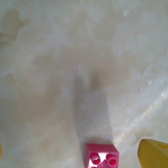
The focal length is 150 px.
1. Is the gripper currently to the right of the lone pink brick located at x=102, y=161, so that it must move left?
no
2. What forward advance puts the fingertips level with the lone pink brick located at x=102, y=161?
approximately 3.5 centimeters
